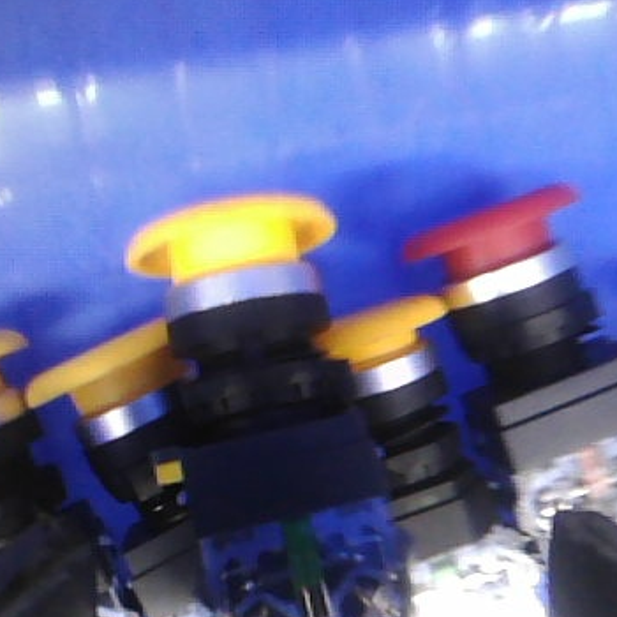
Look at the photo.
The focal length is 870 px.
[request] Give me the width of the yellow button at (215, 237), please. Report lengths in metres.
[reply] 0.011 m.
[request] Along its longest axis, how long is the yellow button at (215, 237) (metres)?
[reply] 0.038 m.
